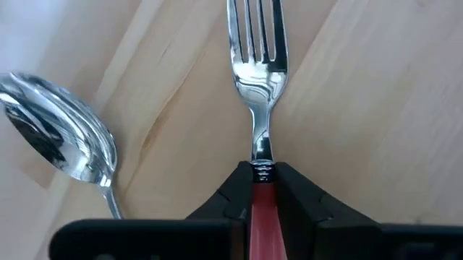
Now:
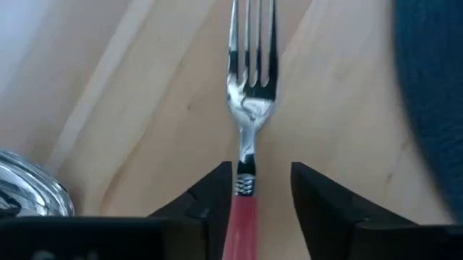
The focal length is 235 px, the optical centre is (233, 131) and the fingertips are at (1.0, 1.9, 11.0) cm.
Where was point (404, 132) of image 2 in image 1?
out of view
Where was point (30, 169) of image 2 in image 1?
[71, 101]
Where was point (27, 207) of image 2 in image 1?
[69, 142]
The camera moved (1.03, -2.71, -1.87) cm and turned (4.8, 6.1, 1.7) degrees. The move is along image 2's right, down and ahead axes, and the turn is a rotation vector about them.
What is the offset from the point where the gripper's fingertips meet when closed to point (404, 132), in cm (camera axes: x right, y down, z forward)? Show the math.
Match in image 1: out of view, so can't triangulate
Depth ≈ 11.4 cm
Right of the camera = (x − centre x) × depth ÷ focal length = (404 − 233) × 11.4 ÷ 235 = 8.3 cm
Down from the camera = (y − centre y) × depth ÷ focal length = (132 − 131) × 11.4 ÷ 235 = 0.0 cm
From the fingertips = (right, down, depth) − fingertips = (8.3, 0.0, 11.4) − (1.0, 1.9, 11.0) = (7.3, -1.9, 0.4) cm
Between the fingers? no
